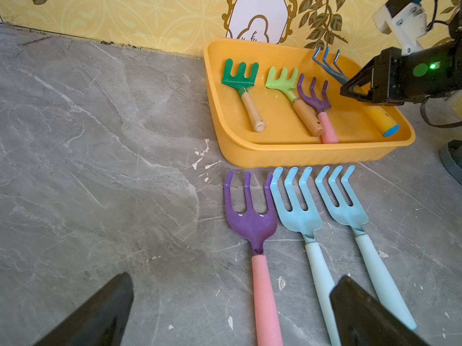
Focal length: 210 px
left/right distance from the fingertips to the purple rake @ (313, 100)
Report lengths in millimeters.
Looks like 183 millimeters right.
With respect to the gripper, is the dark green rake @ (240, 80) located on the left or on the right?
I'd say right.
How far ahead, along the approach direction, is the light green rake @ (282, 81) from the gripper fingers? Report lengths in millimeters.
Looks like 421 millimeters.
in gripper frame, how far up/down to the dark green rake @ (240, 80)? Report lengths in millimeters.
You'd move 44 millimeters up.
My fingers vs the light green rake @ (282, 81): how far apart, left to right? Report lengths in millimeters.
Maybe 118 millimeters right.
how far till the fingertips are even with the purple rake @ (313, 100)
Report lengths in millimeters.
That'd be 398 millimeters.
